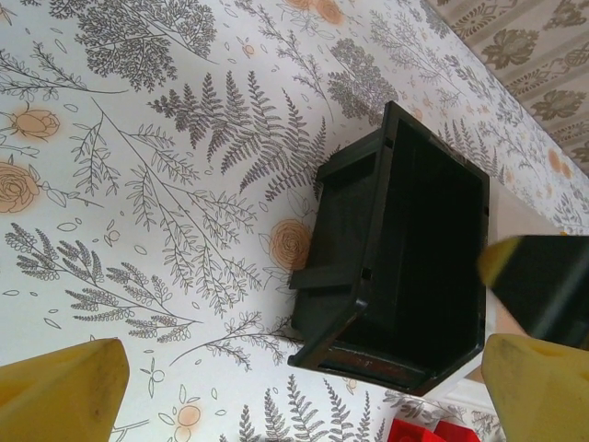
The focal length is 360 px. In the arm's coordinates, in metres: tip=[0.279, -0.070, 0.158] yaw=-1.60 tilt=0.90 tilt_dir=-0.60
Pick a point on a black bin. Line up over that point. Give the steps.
Black bin: at (389, 313)
Where the gripper would land: (164, 336)
Error right in the picture ~ 0.184 m
Error up in the picture ~ 0.013 m
Picture right, in the arm's axes = (cos(yaw), sin(yaw)) = (cos(-1.60), sin(-1.60)) = (-0.029, -1.000)
Picture up, in the arm's axes = (-sin(yaw), cos(yaw)) = (1.000, -0.029)
Move = error right * picture right + error up * picture up = 0.184 * (-0.029, -1.000) + 0.013 * (1.000, -0.029) = (0.008, -0.184) m
Goal = tip + move = (0.279, -0.070) + (0.008, -0.184) = (0.287, -0.254) m
Distance to move = sqrt(0.008**2 + (-0.184)**2) = 0.184 m
Lined up already (within 0.02 m)? 0.184 >= 0.02, so no
